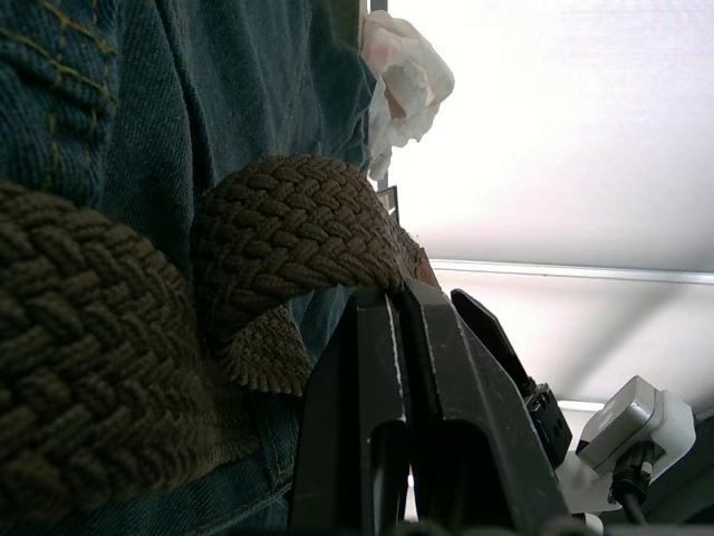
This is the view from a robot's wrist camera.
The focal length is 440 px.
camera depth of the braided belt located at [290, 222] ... 8.0 cm.
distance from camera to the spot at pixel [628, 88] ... 89.2 cm.
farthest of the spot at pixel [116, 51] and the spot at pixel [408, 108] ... The spot at pixel [408, 108].
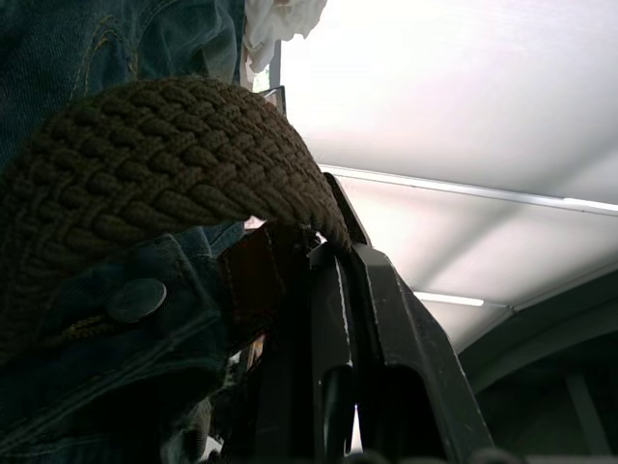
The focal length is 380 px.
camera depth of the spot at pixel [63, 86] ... 13.3 cm.
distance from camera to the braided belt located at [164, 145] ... 6.3 cm.
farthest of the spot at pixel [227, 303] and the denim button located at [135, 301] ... The spot at pixel [227, 303].
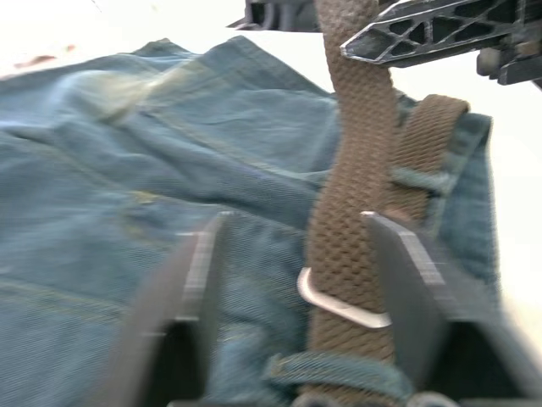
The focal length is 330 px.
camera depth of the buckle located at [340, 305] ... 13.8 cm.
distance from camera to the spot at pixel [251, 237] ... 18.8 cm.
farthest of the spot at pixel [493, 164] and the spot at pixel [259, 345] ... The spot at pixel [493, 164].
